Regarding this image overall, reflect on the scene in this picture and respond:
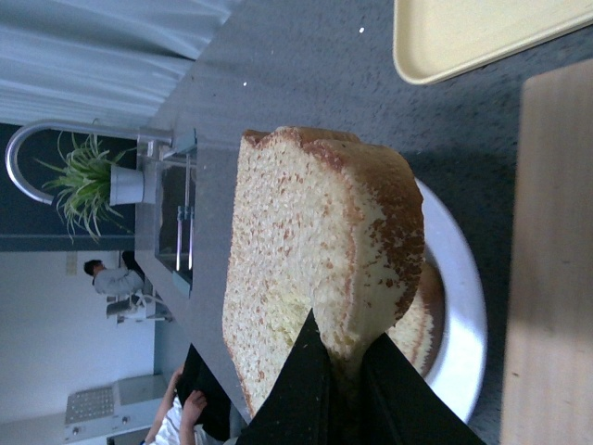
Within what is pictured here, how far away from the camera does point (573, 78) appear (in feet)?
0.515

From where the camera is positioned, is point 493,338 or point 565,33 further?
point 493,338

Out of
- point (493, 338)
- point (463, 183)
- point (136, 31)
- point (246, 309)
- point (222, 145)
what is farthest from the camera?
point (136, 31)

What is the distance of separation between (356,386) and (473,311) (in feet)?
0.440

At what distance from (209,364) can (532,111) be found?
64.4 centimetres

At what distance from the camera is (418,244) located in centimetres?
7.5

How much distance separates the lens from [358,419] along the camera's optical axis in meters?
0.077

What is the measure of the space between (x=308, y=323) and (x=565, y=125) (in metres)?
0.151

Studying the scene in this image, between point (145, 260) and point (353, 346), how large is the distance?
5.116ft

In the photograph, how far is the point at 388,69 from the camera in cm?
28.4

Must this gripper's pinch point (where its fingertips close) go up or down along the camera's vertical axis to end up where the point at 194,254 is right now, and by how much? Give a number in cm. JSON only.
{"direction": "down", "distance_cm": 3.8}

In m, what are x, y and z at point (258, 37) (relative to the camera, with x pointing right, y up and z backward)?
(-0.056, 0.270, -0.523)

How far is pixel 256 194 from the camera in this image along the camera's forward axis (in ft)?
0.501

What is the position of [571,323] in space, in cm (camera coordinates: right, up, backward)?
(11.7, -4.1, -15.6)

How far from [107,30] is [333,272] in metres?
0.835

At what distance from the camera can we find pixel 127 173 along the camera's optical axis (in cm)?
159.2

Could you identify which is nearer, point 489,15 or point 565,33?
point 565,33

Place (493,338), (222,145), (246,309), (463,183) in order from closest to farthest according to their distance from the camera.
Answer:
(246,309), (493,338), (463,183), (222,145)

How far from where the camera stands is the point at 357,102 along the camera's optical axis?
318mm

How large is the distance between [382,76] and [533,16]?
4.76 inches

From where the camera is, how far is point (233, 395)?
554mm

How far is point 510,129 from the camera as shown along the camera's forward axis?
196mm

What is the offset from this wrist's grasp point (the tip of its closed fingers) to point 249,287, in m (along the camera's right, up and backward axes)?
(-0.028, -0.003, -0.055)

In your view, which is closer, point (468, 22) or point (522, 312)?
point (522, 312)

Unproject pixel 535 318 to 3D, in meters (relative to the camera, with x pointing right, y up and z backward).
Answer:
(0.110, -0.042, -0.169)

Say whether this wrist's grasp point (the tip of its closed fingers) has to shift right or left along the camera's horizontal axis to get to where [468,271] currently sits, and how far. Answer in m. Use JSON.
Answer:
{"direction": "right", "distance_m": 0.079}

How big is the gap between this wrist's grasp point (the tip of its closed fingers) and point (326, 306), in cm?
1.8
